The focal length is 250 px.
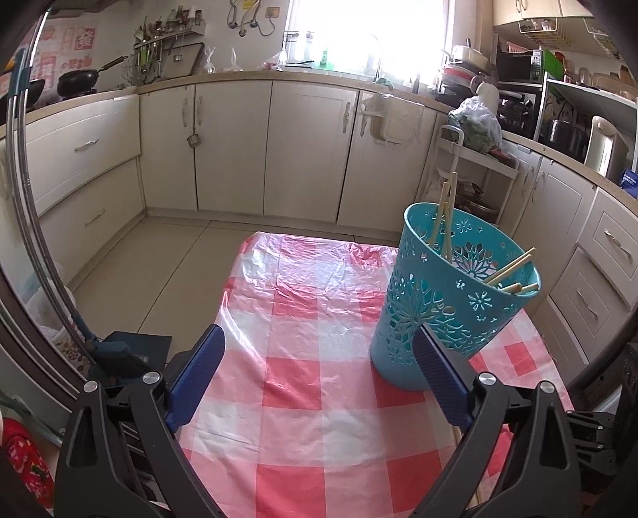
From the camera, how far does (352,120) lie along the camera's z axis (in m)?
0.95

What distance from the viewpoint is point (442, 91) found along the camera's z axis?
1188mm

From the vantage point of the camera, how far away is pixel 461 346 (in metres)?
0.16

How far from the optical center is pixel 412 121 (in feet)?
2.68

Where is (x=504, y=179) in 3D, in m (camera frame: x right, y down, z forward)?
(0.899, -0.384, 0.880)

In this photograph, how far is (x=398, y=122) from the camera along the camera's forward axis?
2.703 feet

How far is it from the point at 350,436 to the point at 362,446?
0.01m

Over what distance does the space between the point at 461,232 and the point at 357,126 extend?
911 millimetres

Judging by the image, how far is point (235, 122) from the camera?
3.082 ft

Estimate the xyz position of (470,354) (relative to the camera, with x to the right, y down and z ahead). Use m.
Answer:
(0.132, 0.082, 0.169)

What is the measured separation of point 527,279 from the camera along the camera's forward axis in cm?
15.5

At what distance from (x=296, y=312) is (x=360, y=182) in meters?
0.96

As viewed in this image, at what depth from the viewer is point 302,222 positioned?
4.137 ft

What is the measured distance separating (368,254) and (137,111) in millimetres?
1297

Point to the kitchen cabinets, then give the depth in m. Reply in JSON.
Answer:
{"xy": [235, 144], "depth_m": 1.004}

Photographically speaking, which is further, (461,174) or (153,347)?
(461,174)

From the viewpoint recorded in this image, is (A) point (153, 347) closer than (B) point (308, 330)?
No

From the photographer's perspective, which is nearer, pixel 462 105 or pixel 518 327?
pixel 518 327
